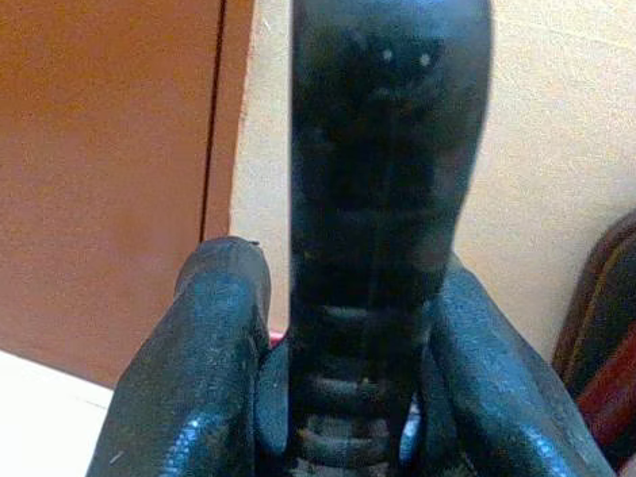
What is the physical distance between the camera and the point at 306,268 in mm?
57

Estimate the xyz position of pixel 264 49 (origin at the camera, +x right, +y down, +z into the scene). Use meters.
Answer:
(-0.058, -0.205, 0.575)

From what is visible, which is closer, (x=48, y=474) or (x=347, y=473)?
(x=347, y=473)

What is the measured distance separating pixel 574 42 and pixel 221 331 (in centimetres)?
54.3

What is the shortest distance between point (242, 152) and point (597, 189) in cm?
39.1

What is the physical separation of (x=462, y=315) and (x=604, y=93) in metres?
0.542

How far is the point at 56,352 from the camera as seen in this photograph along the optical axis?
0.905 metres

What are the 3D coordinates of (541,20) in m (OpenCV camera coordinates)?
(0.205, -0.201, 0.502)

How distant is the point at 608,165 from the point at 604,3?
159 mm

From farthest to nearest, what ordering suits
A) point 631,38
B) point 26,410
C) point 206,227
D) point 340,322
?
1. point 26,410
2. point 206,227
3. point 631,38
4. point 340,322

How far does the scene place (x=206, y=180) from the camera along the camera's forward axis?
2.236ft

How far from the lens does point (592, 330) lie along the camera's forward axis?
1.931ft

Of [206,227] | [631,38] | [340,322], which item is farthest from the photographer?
[206,227]

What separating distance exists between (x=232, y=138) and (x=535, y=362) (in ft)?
1.978

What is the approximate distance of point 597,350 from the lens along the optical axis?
592 mm

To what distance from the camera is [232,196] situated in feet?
2.251

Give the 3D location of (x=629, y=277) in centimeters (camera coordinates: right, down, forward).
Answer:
(30.8, 3.8, 55.5)

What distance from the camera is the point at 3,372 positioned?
90.7 cm

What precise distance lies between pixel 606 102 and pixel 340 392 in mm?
561

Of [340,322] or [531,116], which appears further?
[531,116]

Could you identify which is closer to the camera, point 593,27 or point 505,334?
point 505,334

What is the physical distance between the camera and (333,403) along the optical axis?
6.4 cm

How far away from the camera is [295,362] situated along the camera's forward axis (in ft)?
0.211
